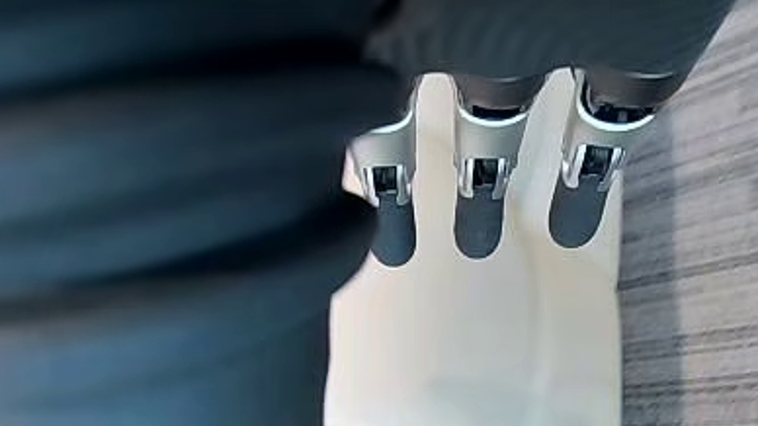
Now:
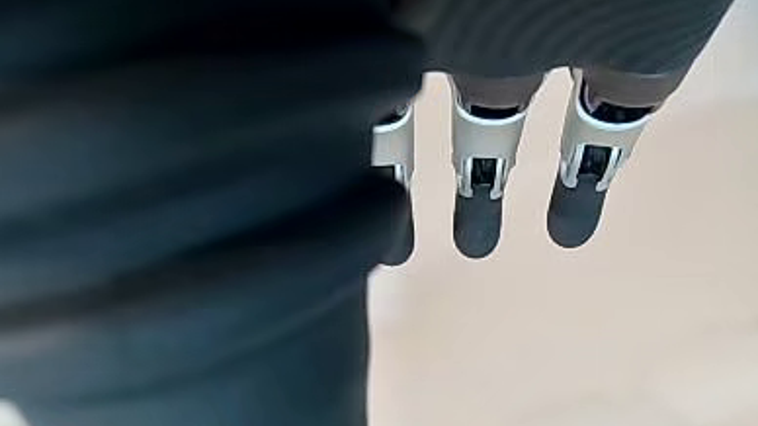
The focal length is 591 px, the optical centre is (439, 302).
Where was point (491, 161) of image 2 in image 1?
on the gripper
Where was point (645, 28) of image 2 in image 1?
on the gripper
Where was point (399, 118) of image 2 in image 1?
on the gripper
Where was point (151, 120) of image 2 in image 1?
on the gripper
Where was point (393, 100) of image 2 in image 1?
on the gripper
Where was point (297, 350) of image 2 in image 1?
on the gripper
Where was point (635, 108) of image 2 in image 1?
on the gripper
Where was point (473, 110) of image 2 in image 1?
on the gripper
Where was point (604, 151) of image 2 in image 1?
on the gripper
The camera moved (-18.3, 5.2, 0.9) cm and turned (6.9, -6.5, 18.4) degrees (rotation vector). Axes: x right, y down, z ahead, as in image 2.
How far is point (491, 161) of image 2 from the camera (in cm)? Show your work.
In image 1: it moves with the camera, so can't triangulate
Estimated depth ≈ 16.0 cm
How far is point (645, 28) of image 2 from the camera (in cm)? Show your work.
In image 1: it moves with the camera, so can't triangulate
Estimated depth ≈ 8.4 cm
